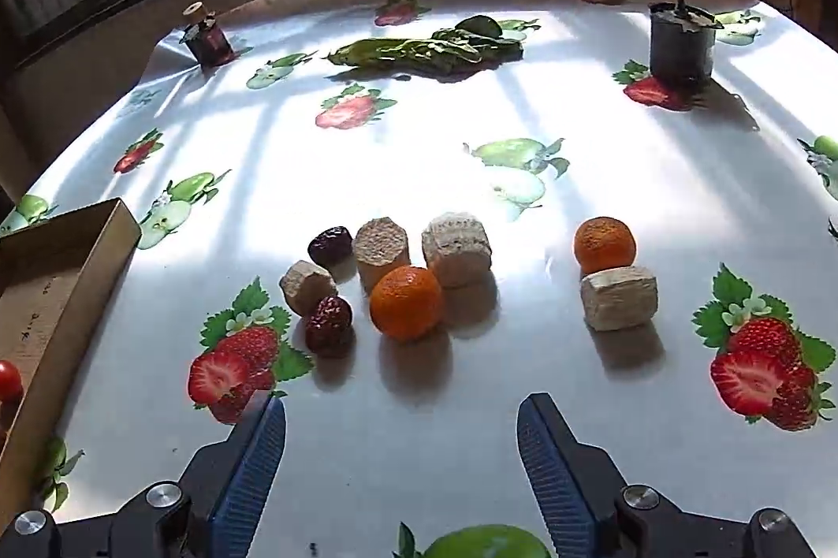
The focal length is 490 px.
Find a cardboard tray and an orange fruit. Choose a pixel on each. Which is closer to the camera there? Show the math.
Cardboard tray: pixel (31, 307), depth ≈ 33.4 cm
Orange fruit: pixel (407, 300), depth ≈ 21.5 cm
Comparison: 21.5 < 33.4
Closer: orange fruit
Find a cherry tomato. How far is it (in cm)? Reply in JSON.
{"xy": [5, 385], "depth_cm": 25.0}
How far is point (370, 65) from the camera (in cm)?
46.5
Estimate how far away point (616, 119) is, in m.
0.317
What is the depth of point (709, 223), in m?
0.233
